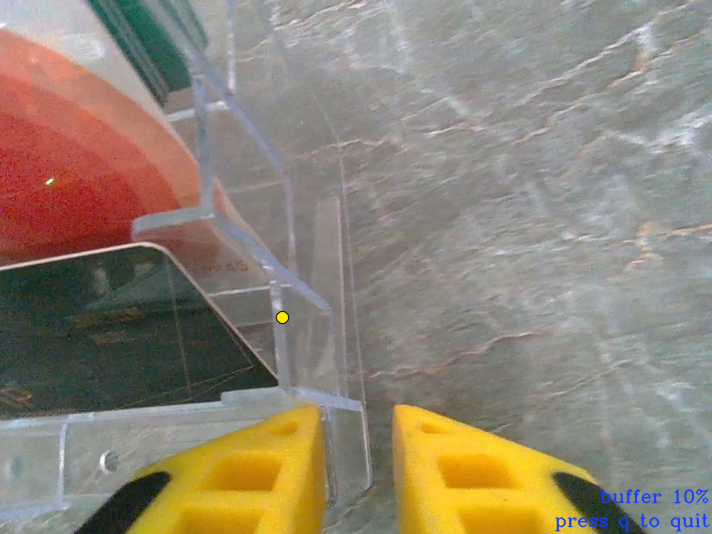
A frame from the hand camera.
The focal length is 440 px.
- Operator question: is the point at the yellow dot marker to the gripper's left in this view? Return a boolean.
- True
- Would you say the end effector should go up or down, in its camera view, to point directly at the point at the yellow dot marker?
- Camera frame says up.
